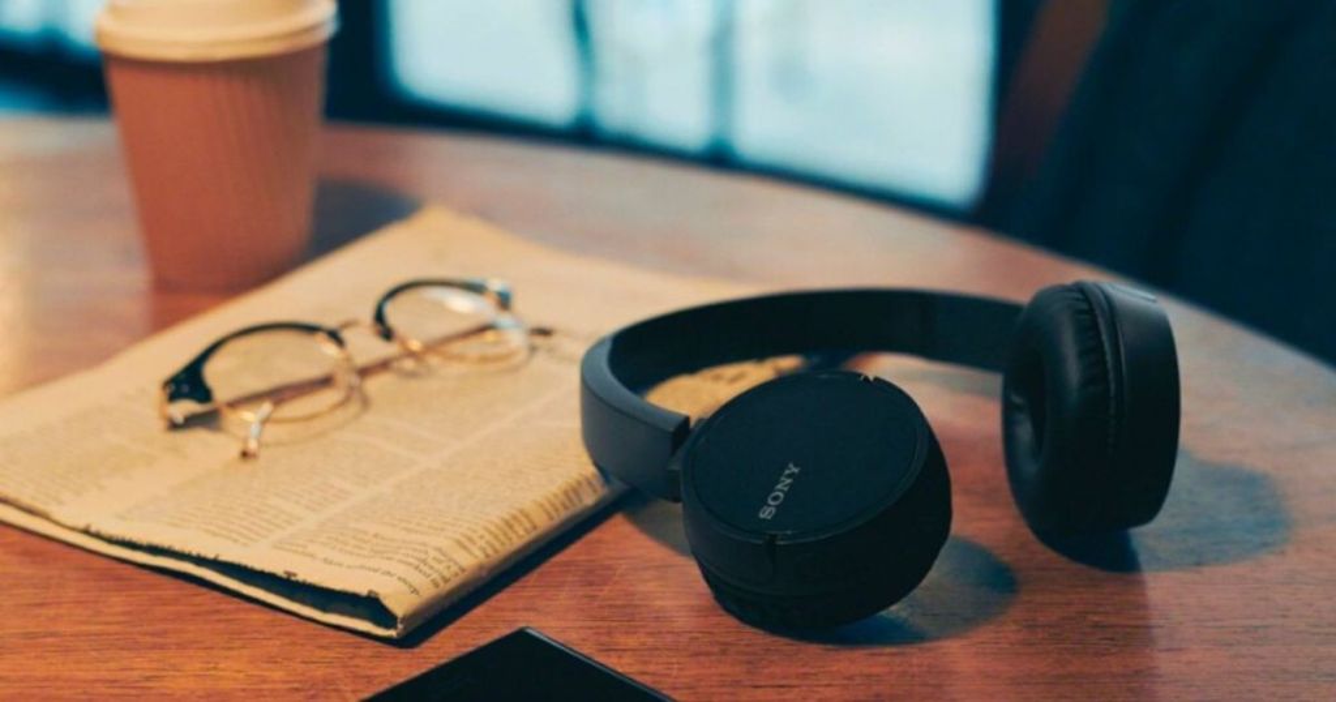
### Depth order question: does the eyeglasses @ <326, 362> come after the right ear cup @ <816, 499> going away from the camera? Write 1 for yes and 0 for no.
1

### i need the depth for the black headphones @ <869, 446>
~61.4 cm

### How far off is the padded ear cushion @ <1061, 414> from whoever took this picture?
~61.8 cm

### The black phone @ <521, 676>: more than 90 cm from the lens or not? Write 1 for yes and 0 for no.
0

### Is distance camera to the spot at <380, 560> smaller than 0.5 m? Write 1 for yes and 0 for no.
0

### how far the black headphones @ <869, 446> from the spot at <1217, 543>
~12.0 cm

